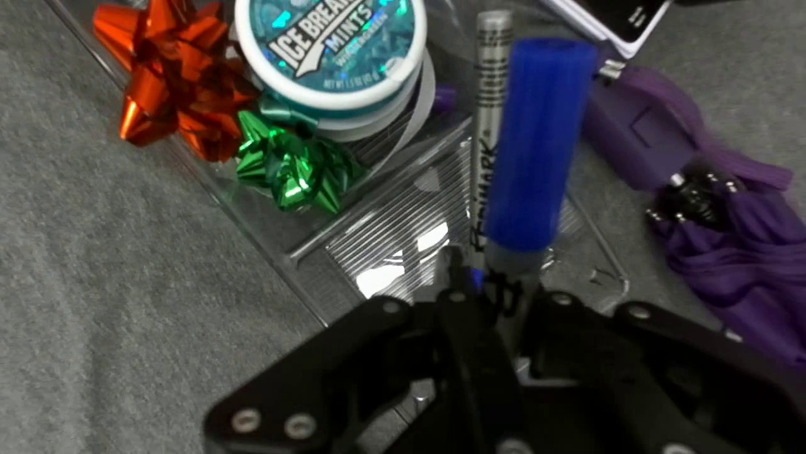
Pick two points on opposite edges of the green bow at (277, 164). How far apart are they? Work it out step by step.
Physical size ≈ 5.0 cm
Endpoints: (239, 149), (345, 191)
Apparent size = √((345 - 239)² + (191 - 149)²) = 114 px
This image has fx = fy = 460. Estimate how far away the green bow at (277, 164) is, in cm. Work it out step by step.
Depth = focal length × physical size / apparent size = 460 × 5.0 / 114 = 20.2 cm
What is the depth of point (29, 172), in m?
0.240
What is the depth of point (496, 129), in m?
0.196
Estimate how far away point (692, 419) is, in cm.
10.0
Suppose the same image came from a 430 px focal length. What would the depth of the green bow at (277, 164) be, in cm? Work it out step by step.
Depth = focal length × physical size / apparent size = 430 × 5.0 / 114 = 18.9 cm
